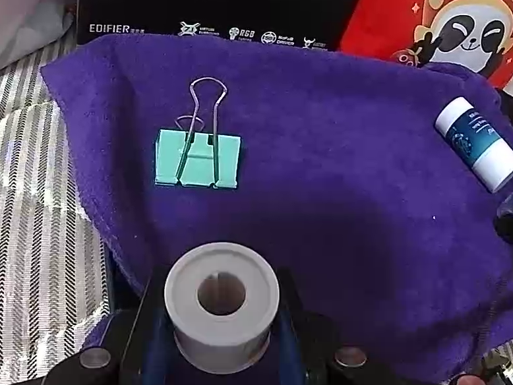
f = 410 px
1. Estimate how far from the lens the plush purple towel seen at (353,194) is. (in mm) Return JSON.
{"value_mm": 228}
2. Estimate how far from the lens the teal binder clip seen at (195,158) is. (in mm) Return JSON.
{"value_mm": 199}
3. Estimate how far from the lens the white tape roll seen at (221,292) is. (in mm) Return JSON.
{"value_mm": 105}
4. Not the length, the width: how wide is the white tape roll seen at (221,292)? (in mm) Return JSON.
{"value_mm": 27}
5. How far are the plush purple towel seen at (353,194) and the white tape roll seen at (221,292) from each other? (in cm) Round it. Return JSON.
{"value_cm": 15}
